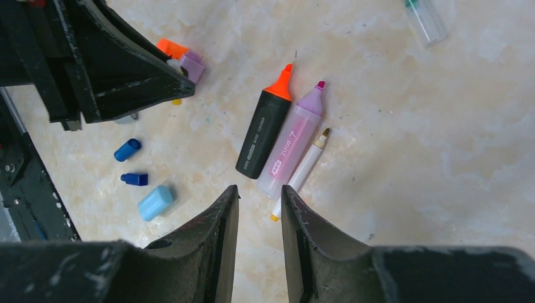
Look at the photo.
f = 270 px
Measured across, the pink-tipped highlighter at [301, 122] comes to 0.024 m.
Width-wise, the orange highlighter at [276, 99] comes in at 0.026 m.
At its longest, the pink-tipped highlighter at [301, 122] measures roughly 0.101 m.
